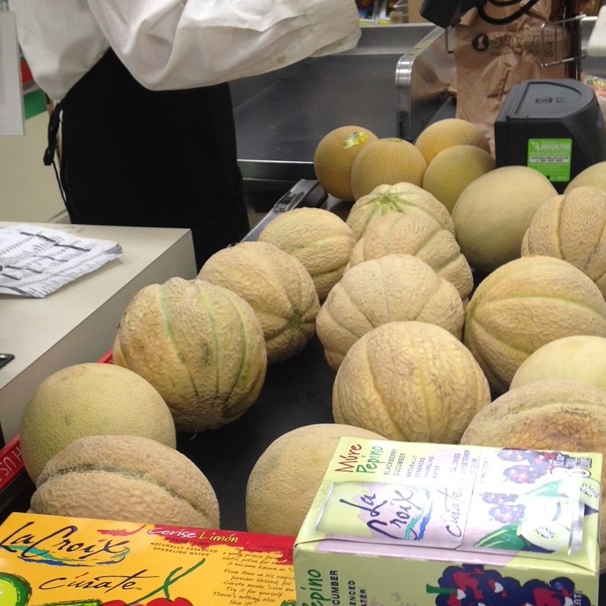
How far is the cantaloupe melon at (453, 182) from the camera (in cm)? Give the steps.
Edge pixels: (482, 149), (435, 197)
Physical span ≈ 13.4 cm
Apparent span = √((482 - 435)² + (197 - 149)²) = 67 px
Focal length ≈ 890 px
Distance from the camera = focal length × physical span / apparent span = 890 × 13.4 / 67 = 178.0 cm
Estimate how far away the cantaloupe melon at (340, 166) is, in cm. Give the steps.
Edge pixels: (357, 126), (331, 196)
Physical span ≈ 16.7 cm
Apparent span = √((357 - 331)² + (196 - 126)²) = 75 px
Distance from the camera = focal length × physical span / apparent span = 890 × 16.7 / 75 = 198.2 cm
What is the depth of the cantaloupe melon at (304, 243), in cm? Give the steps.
Edge pixels: (273, 219), (338, 280)
Physical span ≈ 15.3 cm
Apparent span = √((338 - 273)² + (280 - 219)²) = 89 px
Distance from the camera = focal length × physical span / apparent span = 890 × 15.3 / 89 = 153.0 cm
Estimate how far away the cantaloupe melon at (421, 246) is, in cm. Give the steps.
Edge pixels: (353, 246), (473, 281)
Physical span ≈ 20.5 cm
Apparent span = √((473 - 353)² + (281 - 246)²) = 125 px
Distance from the camera = focal length × physical span / apparent span = 890 × 20.5 / 125 = 146.0 cm
